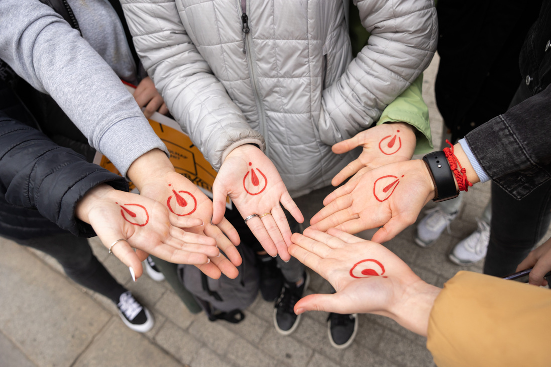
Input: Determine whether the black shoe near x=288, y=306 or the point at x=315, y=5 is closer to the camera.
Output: the point at x=315, y=5
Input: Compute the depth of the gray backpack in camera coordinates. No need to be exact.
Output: approx. 52 inches
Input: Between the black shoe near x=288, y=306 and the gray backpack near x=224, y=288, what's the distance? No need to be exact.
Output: approx. 10 inches
